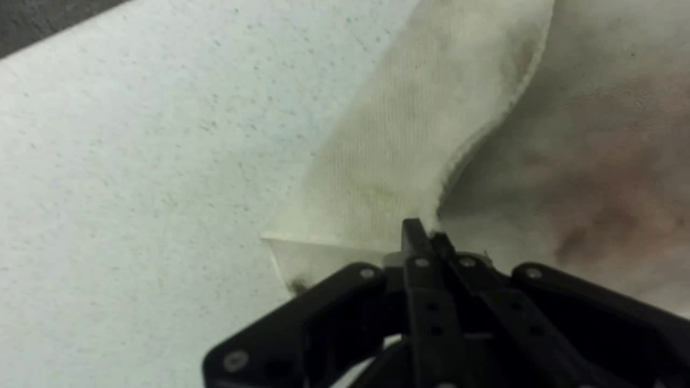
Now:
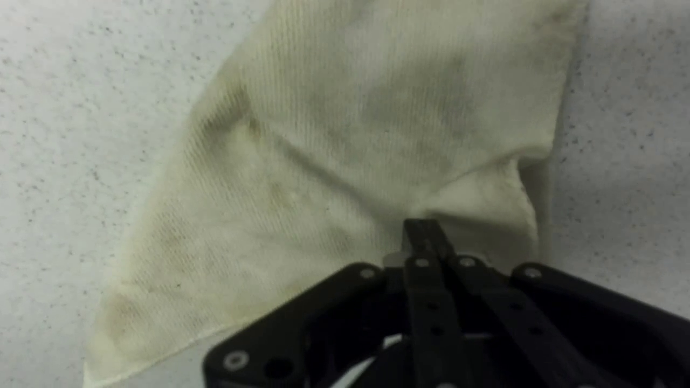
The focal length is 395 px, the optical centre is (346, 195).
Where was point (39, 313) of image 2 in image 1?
hidden
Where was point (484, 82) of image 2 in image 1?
out of view
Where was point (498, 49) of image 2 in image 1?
out of view
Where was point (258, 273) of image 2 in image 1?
hidden
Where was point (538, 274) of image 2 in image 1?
on the gripper
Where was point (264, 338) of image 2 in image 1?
on the gripper
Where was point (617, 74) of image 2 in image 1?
out of view
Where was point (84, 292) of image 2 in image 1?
hidden
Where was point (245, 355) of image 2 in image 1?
on the gripper
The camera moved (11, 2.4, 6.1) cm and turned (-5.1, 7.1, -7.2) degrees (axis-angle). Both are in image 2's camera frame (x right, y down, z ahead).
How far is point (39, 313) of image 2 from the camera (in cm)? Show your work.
Same point in image 1: hidden, so can't triangulate
Depth ~ 23.6 cm
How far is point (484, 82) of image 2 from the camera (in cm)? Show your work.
Same point in image 1: out of view, so can't triangulate
Depth ~ 17.3 cm
